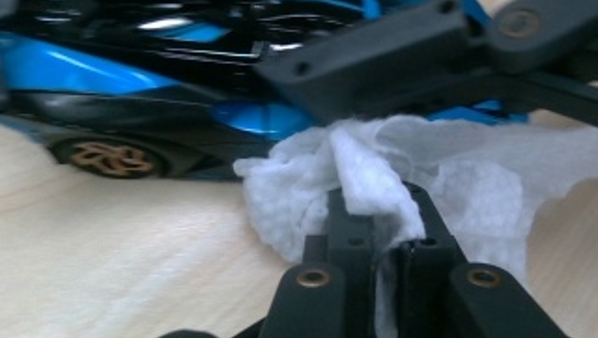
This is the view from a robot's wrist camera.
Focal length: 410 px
### Looking at this photo, what's the depth of the bronze-spoked wheel @ (x=113, y=157), in cm?
~9.8 cm

### Distance of the white wipe @ (x=473, y=180) from camera < 5.7 cm?
no

### From the white wipe @ (x=473, y=180), how far is the bronze-spoked wheel @ (x=113, y=157), in cm?
~8.6 cm

### Checking: how far is point (x=99, y=92) from my camera right now, in cm?
~8.7 cm

### How far into the scene is point (x=318, y=148), counting from the camera, in cm?
~8.5 cm

